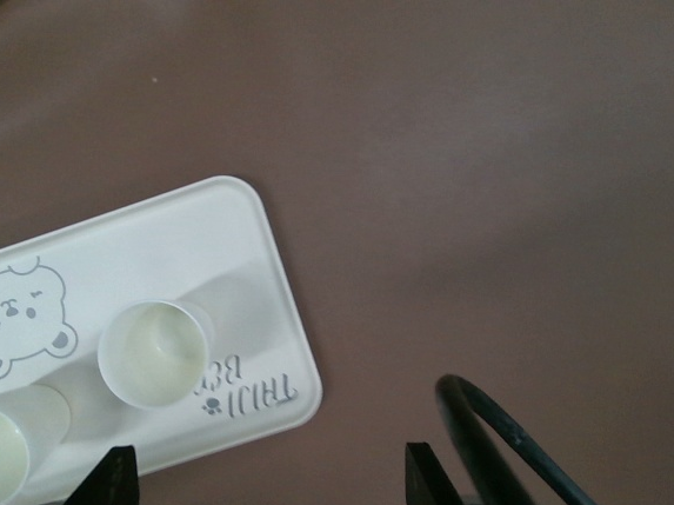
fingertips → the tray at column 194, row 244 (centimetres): 25.4
